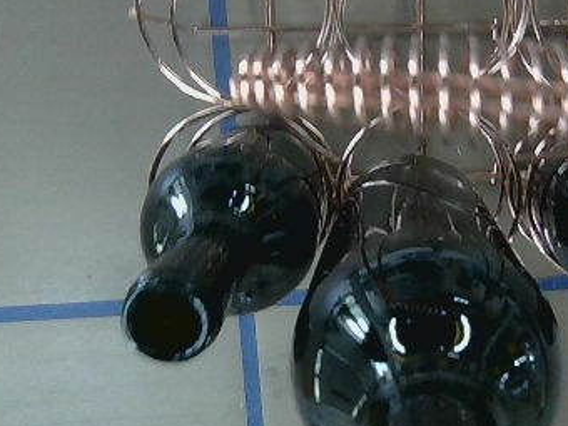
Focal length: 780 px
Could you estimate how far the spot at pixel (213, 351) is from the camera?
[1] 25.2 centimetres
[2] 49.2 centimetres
2

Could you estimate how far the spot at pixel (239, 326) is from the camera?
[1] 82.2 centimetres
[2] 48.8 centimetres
2

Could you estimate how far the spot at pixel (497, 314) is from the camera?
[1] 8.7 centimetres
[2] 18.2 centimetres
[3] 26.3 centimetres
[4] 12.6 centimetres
2

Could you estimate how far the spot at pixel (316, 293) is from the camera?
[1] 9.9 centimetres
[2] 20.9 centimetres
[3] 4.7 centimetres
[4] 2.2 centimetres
2

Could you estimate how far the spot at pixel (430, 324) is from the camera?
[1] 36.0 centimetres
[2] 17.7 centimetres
2

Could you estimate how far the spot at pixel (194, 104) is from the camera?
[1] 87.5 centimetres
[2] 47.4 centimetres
2

